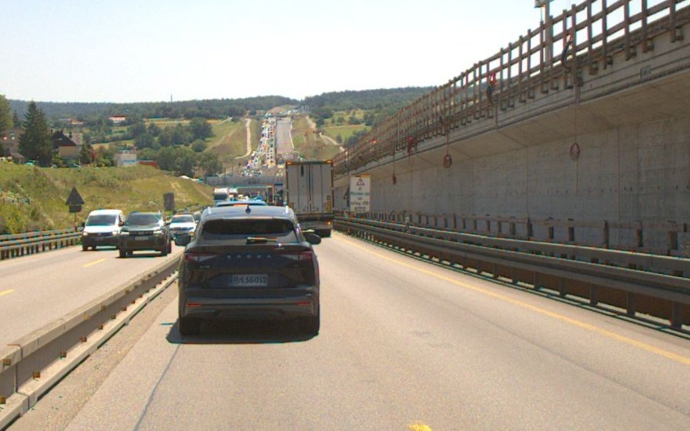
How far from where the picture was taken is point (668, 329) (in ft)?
53.7

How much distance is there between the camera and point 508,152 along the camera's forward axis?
141ft

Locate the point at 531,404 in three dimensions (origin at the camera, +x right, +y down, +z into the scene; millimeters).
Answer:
(1517, 1469, 9965)

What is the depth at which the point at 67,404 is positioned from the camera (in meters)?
9.74

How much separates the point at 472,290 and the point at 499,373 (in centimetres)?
1227

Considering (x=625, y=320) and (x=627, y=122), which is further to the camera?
(x=627, y=122)

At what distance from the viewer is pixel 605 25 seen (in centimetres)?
2718

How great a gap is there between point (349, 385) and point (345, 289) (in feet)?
43.9

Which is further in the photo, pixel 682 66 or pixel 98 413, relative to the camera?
pixel 682 66

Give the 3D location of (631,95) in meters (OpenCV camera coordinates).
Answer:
(6.18, -2.48, 26.55)

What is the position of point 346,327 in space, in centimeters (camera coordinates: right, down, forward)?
(2, 144, 1633)

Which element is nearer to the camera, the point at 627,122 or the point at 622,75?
the point at 622,75

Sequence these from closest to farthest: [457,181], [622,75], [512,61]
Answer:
[622,75], [512,61], [457,181]

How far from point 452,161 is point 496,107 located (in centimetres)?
960

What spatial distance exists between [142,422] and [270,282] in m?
5.62

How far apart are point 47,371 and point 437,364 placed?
157 inches

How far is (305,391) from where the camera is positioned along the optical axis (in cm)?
1050

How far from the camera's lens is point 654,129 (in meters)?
27.6

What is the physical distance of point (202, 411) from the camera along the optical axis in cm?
938

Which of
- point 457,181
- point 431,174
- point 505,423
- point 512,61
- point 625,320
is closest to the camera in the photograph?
point 505,423

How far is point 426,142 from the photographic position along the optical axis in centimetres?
5606

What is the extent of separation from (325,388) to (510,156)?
32374 millimetres

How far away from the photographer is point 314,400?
10013 mm
